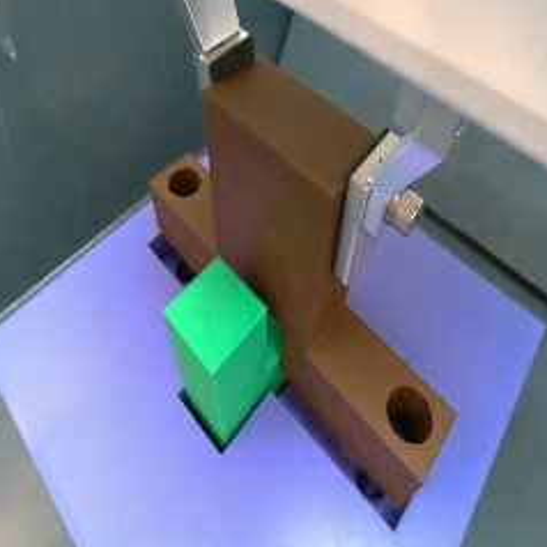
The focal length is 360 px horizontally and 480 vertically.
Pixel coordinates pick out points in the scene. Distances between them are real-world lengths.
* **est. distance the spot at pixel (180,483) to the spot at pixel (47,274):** 192 mm.
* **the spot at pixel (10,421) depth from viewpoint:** 225 mm.
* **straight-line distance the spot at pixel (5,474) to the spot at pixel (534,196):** 394 mm.
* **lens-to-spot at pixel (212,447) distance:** 171 mm.
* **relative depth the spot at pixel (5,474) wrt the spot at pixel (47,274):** -68 mm.
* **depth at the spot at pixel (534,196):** 279 mm.
